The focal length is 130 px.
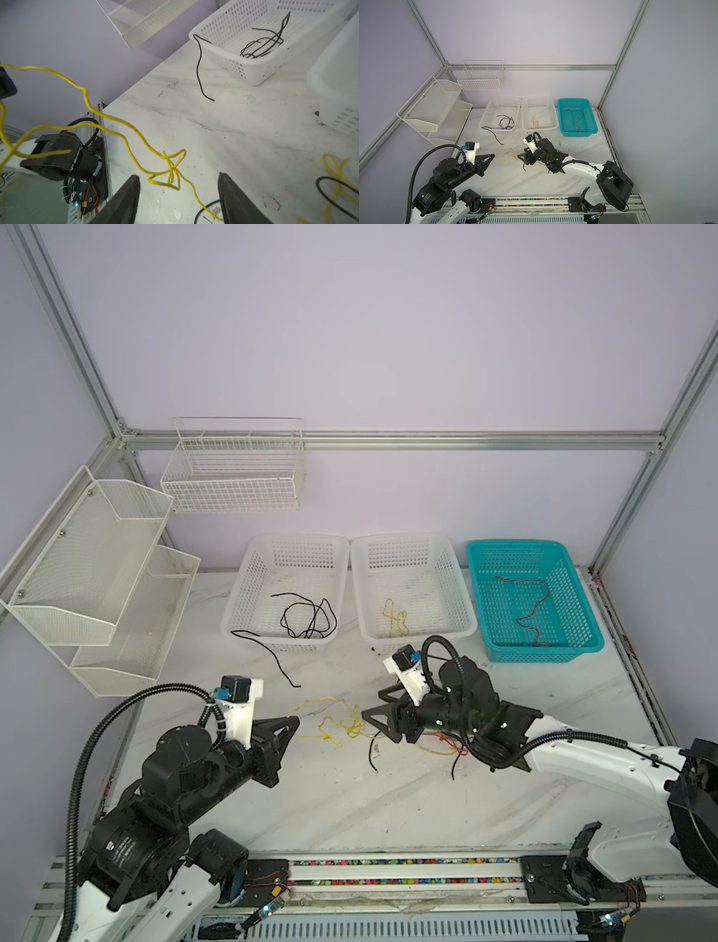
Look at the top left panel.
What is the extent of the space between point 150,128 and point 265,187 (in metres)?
0.29

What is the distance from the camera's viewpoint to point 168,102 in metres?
0.41

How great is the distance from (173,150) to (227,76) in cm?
24.8

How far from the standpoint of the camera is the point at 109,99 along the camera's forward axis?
59.1cm

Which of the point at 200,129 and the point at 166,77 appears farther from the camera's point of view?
the point at 166,77

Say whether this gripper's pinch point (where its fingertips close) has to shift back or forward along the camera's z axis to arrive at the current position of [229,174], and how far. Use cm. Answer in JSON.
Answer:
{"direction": "forward", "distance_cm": 13.7}

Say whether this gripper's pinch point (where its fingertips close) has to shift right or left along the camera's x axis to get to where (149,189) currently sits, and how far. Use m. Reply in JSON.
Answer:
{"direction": "left", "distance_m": 0.060}

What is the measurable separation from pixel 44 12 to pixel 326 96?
0.65 m

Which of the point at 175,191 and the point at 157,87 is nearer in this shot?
the point at 175,191

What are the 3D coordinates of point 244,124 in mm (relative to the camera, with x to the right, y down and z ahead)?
(145, 33, 272)

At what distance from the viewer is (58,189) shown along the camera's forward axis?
0.38 meters

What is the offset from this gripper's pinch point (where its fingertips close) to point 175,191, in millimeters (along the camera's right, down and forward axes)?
(-2, 106, 158)

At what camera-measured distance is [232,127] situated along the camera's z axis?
0.28 m

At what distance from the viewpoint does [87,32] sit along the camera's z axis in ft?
1.42

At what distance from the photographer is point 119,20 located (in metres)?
0.44

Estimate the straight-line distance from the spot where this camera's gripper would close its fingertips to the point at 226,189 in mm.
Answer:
35

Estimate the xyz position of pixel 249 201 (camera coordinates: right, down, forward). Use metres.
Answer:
(0.038, 0.046, 0.066)

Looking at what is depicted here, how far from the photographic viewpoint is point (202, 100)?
355 millimetres

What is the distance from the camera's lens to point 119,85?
579 mm

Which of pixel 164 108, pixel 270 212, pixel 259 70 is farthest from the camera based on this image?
pixel 164 108

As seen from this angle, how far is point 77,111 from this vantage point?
56.4 cm

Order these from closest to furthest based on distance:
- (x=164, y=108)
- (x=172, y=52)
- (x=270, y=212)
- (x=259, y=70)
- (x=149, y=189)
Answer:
(x=270, y=212) < (x=259, y=70) < (x=149, y=189) < (x=164, y=108) < (x=172, y=52)

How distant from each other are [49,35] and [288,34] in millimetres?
719

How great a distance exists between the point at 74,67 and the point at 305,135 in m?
0.68

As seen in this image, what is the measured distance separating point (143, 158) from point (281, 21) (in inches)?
22.35

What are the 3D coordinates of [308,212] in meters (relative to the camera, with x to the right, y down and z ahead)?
(0.179, 0.134, 0.172)

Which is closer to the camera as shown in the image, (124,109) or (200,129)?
(200,129)
